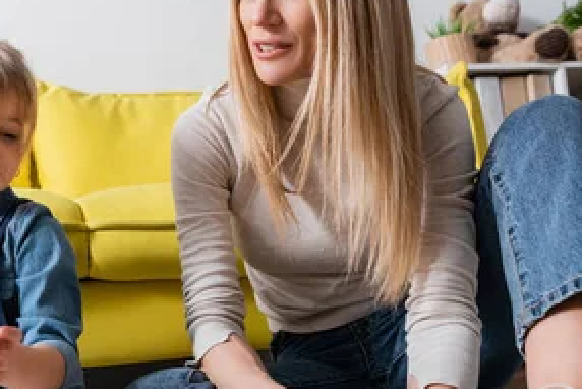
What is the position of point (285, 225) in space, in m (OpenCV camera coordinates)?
(-0.01, 0.04, 1.02)

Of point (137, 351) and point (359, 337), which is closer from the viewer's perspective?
point (359, 337)

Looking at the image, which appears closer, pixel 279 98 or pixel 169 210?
pixel 279 98

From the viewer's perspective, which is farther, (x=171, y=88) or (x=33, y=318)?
(x=171, y=88)

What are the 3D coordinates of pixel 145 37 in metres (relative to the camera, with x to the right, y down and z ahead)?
(-0.40, -0.43, 2.40)

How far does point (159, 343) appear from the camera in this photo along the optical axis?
4.70 ft

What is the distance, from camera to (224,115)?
1032mm

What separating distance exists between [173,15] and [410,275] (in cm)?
166

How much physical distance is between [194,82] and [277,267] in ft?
4.77

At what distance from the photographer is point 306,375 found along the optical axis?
3.52ft

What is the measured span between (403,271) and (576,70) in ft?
5.84

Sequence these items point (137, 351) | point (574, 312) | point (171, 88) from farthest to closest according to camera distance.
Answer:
point (171, 88)
point (137, 351)
point (574, 312)

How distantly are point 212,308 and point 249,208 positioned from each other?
0.15 metres

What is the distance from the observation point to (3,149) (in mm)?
940

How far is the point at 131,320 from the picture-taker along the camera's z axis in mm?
1422

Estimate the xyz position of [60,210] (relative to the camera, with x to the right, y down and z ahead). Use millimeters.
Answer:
(-371, 26, 1377)

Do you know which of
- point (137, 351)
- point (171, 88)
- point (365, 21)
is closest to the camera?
point (365, 21)

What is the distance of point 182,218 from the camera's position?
0.99 metres

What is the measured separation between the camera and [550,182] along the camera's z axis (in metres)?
0.85

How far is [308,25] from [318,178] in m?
0.18

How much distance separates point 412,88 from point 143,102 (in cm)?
125

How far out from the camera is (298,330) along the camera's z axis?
111cm

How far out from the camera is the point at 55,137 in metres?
1.98
